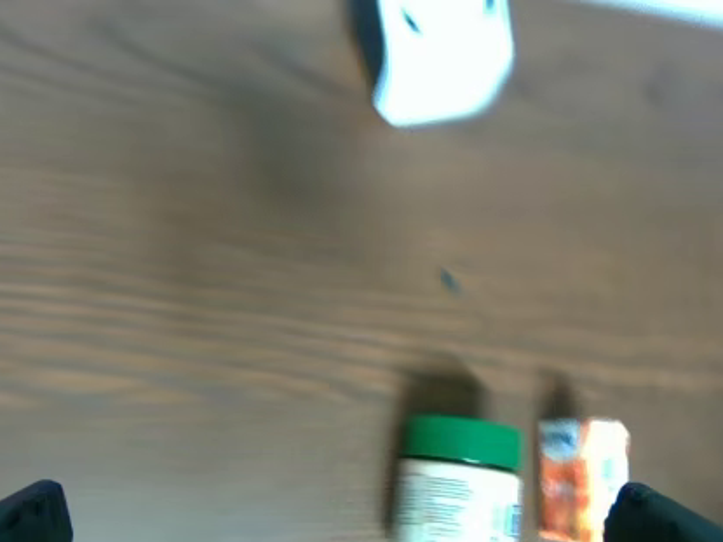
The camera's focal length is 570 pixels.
Q1. Which way, and how far, should the hand shift sideways to be centered on the green lid at (455,438)? Give it in cm.
A1. It comes to 6.6 cm to the right.

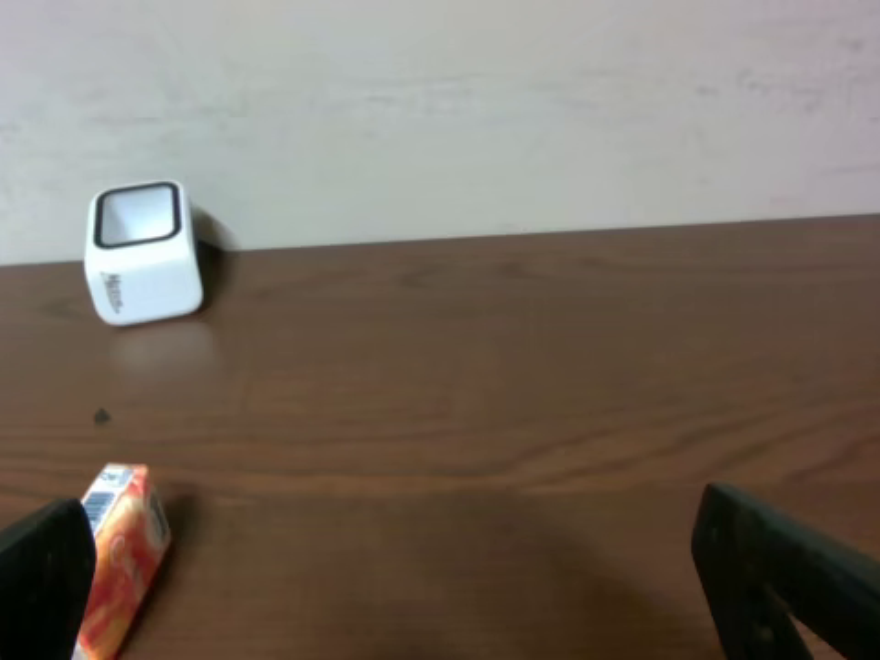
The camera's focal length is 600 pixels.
Q2. Which way, and how far, should the hand shift sideways to be centered on the orange box at (121,503)? Give it in cm.
A2. It comes to 11.4 cm to the left.

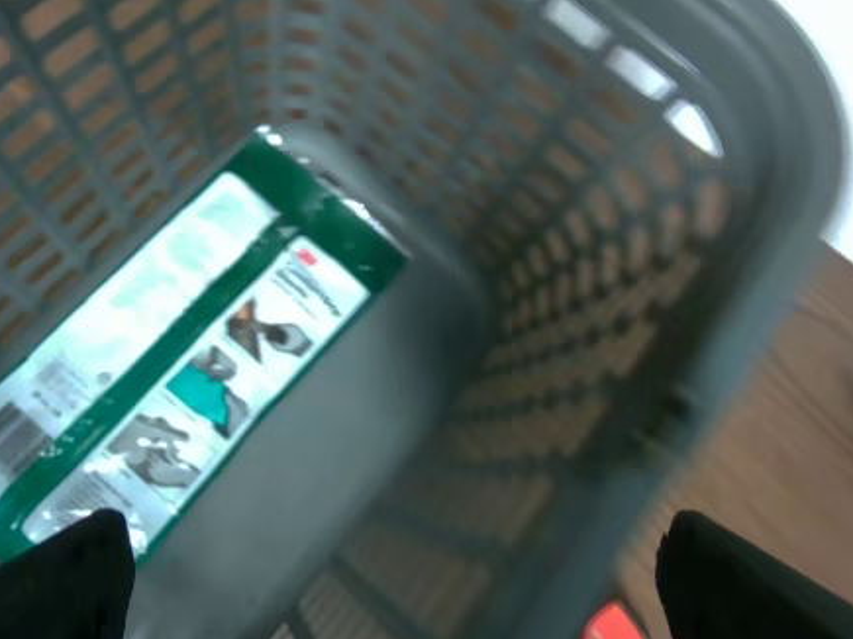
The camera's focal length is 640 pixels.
Q3. Which way, and how far, should the hand shift sideways to be centered on the basket at (571,120)? Give it in cm.
A3. It comes to 8.9 cm to the right.

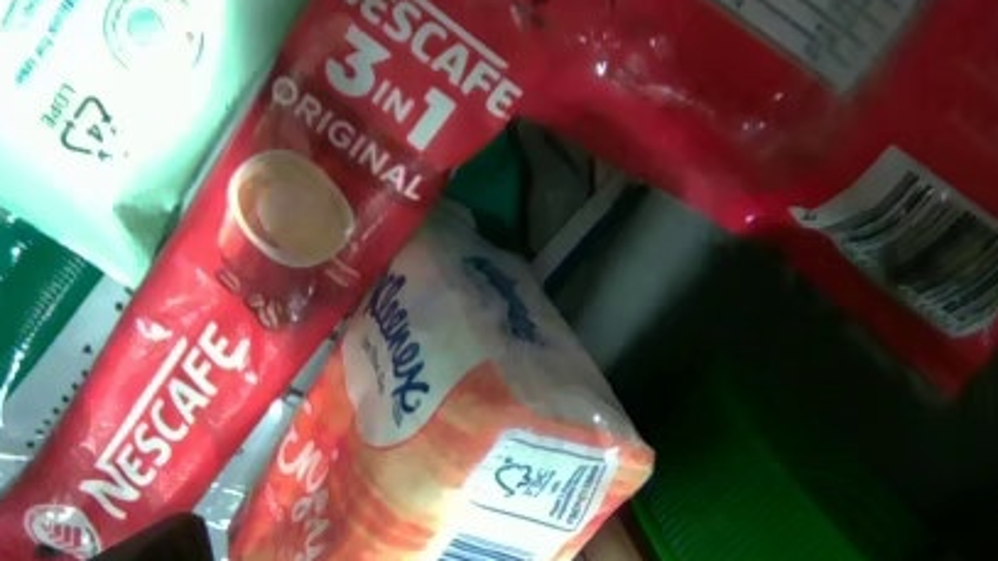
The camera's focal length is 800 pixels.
Q4. Which way, and how far, should the hand shift sideways to be centered on the red pouch at (449,8)? Give it in cm.
A4. It comes to 1.2 cm to the left.

